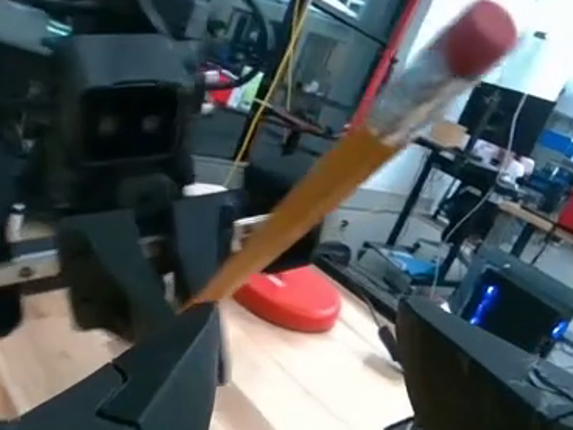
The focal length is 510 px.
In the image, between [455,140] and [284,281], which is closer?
[284,281]

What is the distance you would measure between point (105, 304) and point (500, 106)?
3325 mm

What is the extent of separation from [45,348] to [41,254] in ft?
0.711

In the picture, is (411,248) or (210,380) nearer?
(210,380)

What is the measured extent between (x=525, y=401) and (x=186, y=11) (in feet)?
0.813

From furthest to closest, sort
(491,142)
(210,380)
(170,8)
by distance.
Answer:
1. (491,142)
2. (170,8)
3. (210,380)

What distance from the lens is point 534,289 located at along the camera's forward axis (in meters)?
2.743

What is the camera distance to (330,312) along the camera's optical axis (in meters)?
0.591

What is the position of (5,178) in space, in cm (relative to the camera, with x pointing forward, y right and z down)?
(56.1, -32.0, -4.2)

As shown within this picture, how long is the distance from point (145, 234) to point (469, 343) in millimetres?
169

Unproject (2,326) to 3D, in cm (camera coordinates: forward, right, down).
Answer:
(20.4, -11.9, 4.6)

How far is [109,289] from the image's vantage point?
19.4cm

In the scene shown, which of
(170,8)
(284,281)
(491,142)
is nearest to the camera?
(170,8)

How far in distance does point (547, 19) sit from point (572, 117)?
39.60 inches

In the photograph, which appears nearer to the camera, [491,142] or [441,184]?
[491,142]

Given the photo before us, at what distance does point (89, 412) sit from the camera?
0.059m

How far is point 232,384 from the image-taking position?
43.2cm

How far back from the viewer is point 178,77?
0.213 metres

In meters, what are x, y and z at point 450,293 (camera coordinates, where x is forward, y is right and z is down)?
(3.499, 1.125, 0.542)

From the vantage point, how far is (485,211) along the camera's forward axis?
3445 millimetres

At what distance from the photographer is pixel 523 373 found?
7.0 cm

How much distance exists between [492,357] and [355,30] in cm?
510.3

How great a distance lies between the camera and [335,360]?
1.768 ft
